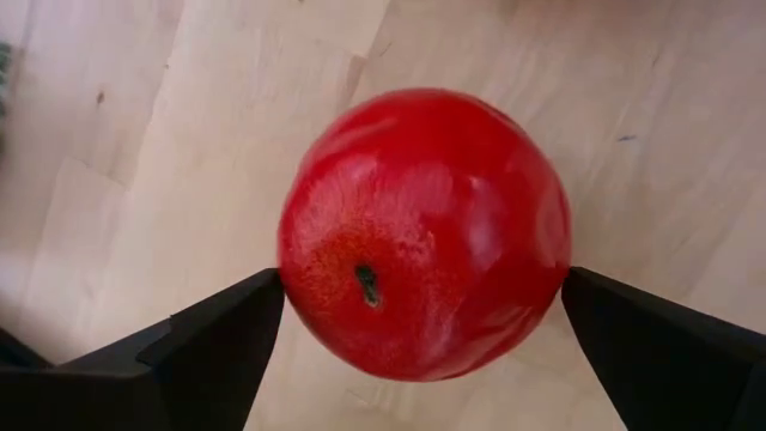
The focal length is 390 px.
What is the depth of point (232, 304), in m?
0.08
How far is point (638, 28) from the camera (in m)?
0.13
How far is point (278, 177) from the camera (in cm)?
17.0
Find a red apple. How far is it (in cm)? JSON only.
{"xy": [421, 234], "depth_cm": 8.5}
